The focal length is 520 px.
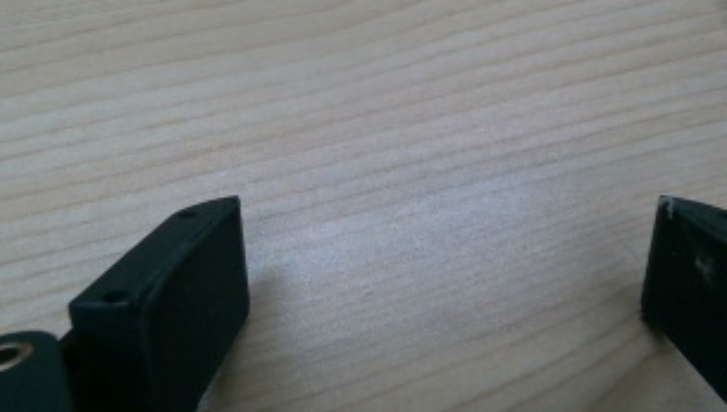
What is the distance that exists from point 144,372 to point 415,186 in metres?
0.066

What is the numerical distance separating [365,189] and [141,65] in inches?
2.74

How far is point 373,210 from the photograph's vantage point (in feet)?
0.363

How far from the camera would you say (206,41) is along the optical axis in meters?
0.138

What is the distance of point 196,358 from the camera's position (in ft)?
0.247

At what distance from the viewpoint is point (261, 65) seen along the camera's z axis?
133 millimetres

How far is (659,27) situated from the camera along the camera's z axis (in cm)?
13.1

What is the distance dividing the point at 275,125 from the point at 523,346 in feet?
0.242

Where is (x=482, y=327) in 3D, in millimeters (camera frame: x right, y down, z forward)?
(23, 23, 97)

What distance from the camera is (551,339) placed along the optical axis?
0.312 feet

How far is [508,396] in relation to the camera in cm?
9.1

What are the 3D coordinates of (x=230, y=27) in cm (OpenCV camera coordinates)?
(-3.6, -4.8, 14.0)

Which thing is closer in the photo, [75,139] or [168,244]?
[168,244]

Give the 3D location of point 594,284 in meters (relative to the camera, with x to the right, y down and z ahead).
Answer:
(0.046, 0.016, 0.100)

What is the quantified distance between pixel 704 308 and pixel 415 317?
48 millimetres

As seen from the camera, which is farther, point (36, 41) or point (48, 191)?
point (36, 41)

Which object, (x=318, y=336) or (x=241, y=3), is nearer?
(x=318, y=336)

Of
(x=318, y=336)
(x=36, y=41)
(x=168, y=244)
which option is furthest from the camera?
(x=36, y=41)

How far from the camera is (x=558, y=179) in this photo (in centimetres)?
11.1

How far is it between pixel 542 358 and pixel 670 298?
0.025 m

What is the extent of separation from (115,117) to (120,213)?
2.7 cm

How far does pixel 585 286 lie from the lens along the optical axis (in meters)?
0.100

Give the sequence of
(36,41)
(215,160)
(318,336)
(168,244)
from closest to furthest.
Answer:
(168,244), (318,336), (215,160), (36,41)
